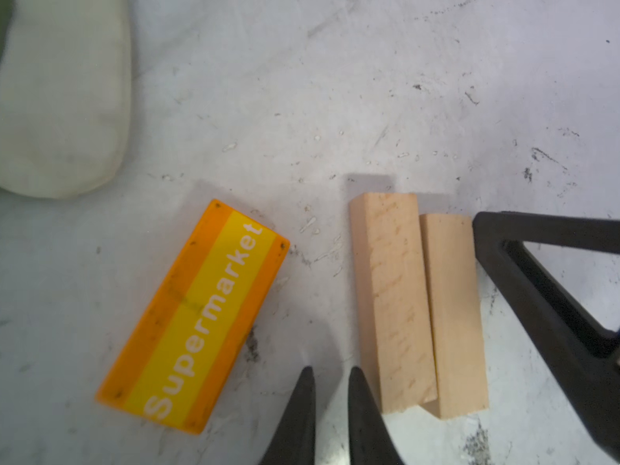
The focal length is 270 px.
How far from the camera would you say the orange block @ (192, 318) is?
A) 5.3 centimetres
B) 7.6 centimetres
B
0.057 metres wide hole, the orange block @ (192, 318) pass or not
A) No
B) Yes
B
